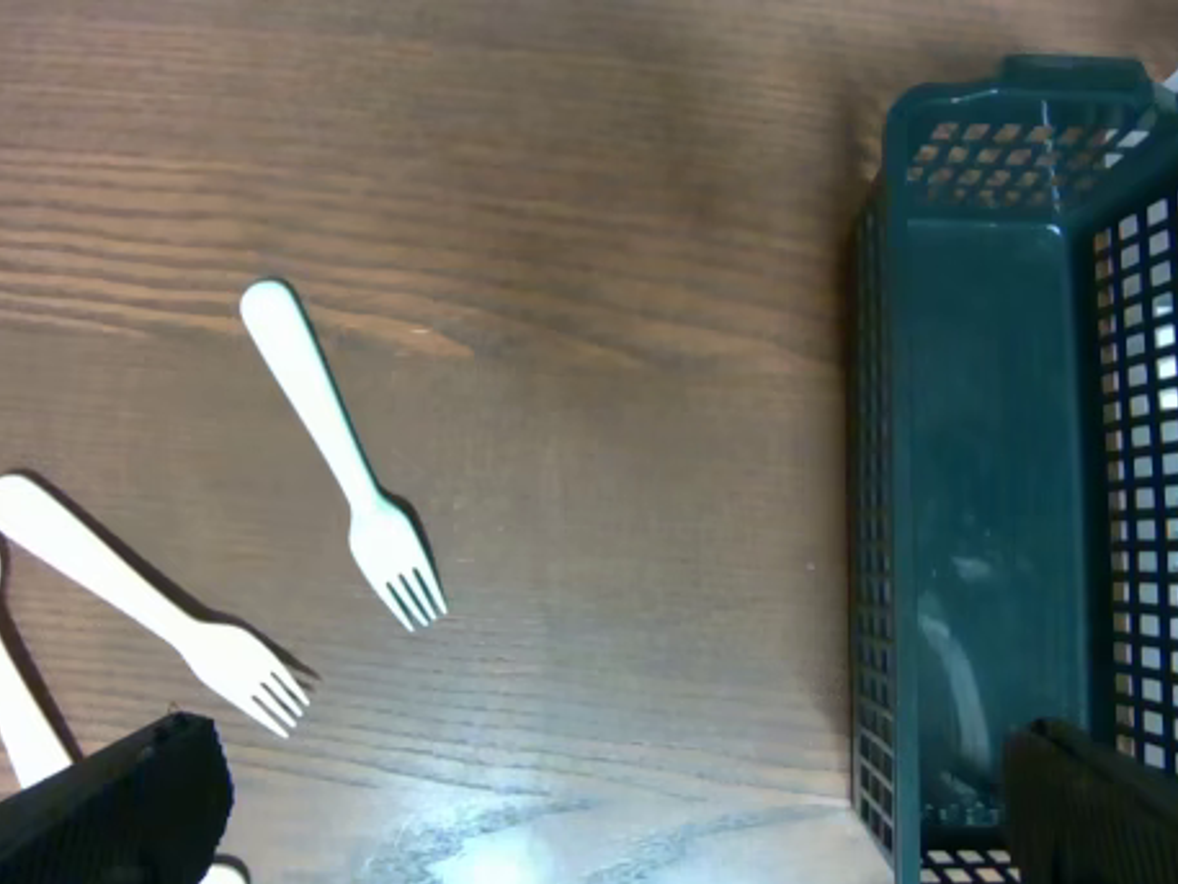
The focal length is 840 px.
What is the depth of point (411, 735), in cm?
34.3
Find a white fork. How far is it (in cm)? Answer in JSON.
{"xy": [387, 550], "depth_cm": 34.3}
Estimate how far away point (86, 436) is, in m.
0.349
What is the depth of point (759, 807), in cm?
34.6
